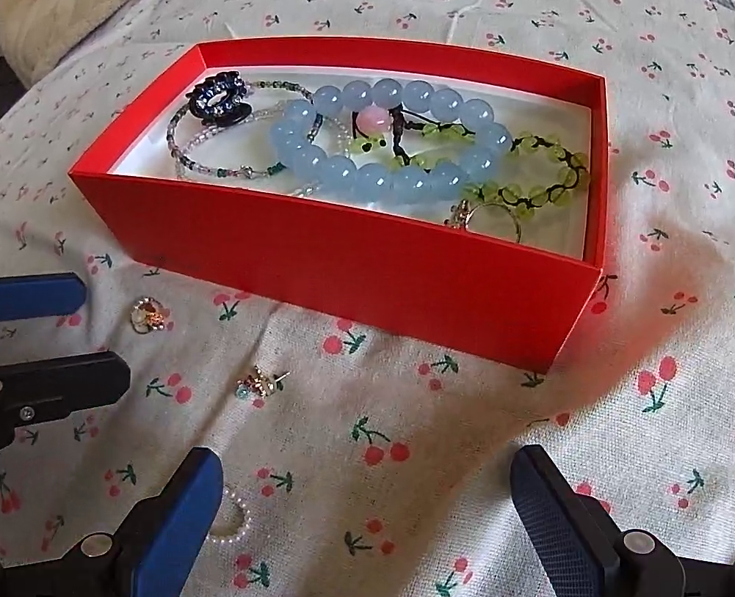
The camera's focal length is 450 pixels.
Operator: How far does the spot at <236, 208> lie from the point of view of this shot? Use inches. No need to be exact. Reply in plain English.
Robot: The camera is 5 in from the spot at <236, 208>.
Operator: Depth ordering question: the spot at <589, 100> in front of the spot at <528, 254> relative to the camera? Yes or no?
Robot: No
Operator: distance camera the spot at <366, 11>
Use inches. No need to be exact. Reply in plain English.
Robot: It's roughly 10 in from the lens.
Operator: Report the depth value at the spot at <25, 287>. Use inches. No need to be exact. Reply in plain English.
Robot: Close to 6 in.
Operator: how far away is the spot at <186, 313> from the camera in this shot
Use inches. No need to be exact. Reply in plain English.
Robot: The depth is 6 in.
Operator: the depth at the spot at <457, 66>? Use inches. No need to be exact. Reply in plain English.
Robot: 6 in, roughly.
